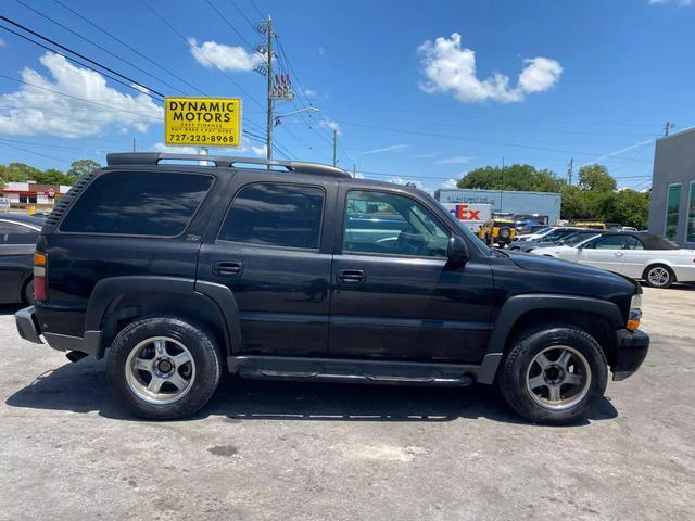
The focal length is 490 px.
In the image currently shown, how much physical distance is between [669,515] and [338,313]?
236 cm

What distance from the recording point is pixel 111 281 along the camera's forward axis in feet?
12.1

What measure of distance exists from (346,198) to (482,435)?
2.09 meters

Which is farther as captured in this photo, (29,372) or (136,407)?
(29,372)

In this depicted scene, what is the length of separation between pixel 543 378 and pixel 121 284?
132 inches

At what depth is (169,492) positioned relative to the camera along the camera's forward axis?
287 centimetres

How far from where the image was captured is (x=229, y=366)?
3.84 meters

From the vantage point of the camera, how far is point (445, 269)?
3764 millimetres

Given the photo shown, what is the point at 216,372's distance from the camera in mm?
3781

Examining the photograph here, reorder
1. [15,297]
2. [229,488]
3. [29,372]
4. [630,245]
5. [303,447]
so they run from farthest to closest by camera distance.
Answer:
[630,245], [15,297], [29,372], [303,447], [229,488]

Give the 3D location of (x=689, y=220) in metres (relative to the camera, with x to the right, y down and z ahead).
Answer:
(12.73, -1.48, 18.44)

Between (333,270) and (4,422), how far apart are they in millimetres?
2697

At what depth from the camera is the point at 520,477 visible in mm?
3162

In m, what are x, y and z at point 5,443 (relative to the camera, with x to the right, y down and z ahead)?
(-2.32, 1.24, 3.36)

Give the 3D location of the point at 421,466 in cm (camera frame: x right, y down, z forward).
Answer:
(49, 135, 325)

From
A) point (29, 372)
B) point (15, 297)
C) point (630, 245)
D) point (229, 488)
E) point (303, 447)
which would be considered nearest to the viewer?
point (229, 488)

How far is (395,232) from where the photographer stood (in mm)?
3996

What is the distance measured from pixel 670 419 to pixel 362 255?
299cm

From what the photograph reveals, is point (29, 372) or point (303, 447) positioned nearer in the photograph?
point (303, 447)

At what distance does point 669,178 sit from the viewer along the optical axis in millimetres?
19781

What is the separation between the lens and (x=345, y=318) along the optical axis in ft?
12.3

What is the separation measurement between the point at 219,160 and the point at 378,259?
1557 millimetres

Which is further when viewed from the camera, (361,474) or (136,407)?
(136,407)
